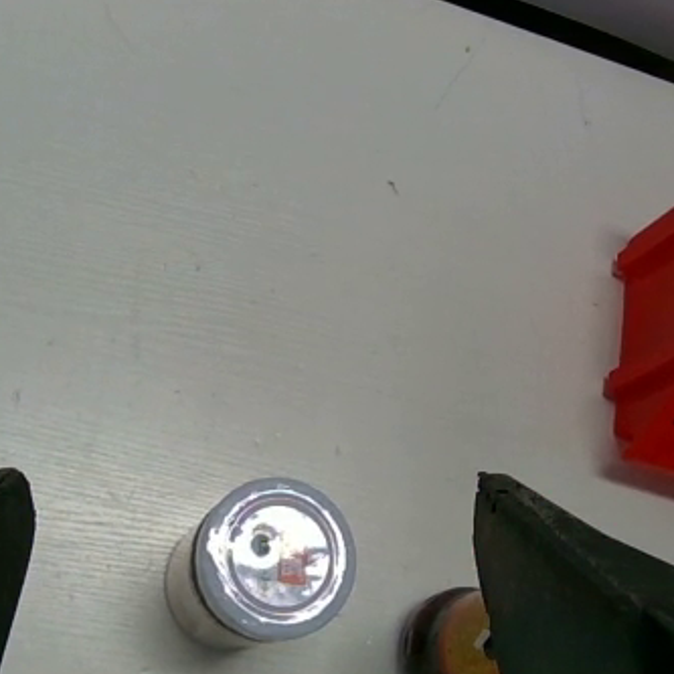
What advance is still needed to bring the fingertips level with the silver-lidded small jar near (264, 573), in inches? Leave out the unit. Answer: 2
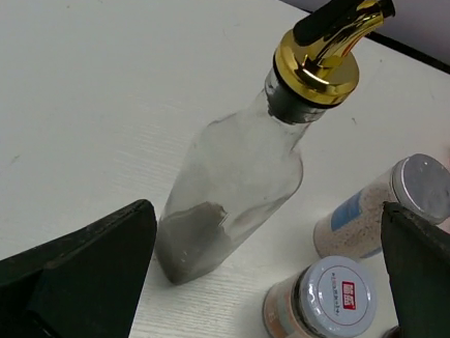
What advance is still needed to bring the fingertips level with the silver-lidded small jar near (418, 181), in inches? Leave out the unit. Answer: 4
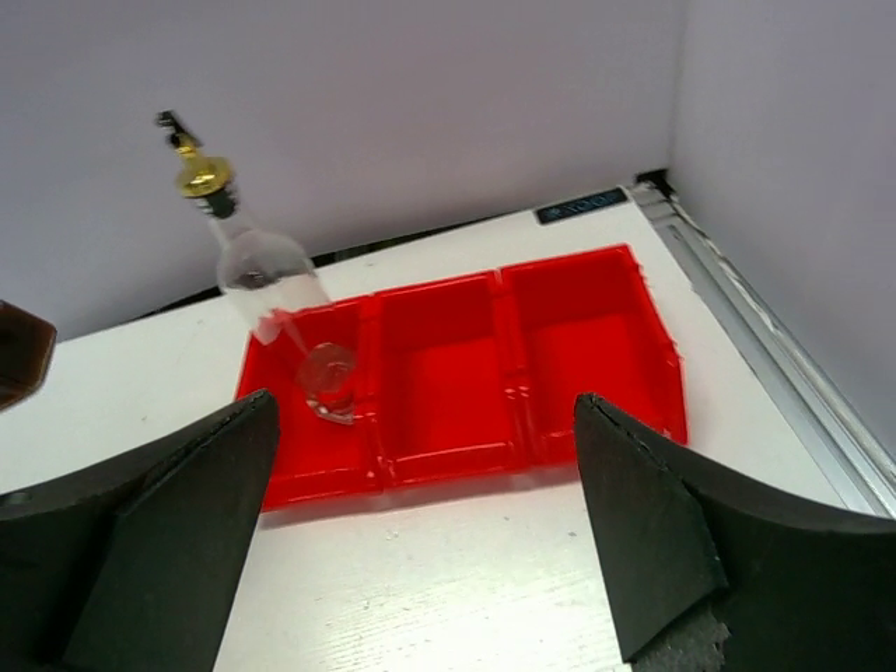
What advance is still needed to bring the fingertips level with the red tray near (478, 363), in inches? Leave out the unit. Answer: 10
